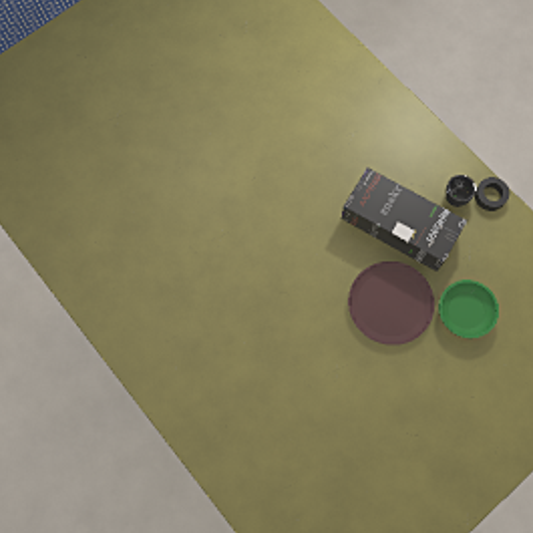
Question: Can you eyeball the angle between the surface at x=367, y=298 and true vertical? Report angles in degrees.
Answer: 88°

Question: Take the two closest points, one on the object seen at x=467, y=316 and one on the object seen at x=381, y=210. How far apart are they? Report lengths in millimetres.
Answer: 31 mm

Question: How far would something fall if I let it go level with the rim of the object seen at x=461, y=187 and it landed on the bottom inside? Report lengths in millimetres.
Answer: 28 mm

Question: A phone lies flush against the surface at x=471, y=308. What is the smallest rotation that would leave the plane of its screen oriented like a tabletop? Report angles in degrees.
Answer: 1°

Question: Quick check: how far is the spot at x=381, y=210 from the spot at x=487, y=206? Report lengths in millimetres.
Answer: 186 mm

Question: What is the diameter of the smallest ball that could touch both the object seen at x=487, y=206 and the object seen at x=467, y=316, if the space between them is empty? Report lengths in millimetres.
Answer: 132 mm

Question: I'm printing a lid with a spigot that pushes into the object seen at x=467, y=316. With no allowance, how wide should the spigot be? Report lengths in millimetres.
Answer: 84 mm

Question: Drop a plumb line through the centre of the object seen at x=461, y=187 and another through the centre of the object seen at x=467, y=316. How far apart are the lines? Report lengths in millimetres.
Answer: 197 mm

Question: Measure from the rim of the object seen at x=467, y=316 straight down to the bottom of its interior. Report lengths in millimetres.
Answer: 18 mm

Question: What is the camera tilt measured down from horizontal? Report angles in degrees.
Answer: 73°

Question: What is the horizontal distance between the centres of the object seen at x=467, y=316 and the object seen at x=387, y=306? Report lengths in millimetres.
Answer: 119 mm

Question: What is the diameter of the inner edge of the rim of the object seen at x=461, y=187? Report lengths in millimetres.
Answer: 41 mm

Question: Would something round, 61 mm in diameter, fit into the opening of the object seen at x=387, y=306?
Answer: yes

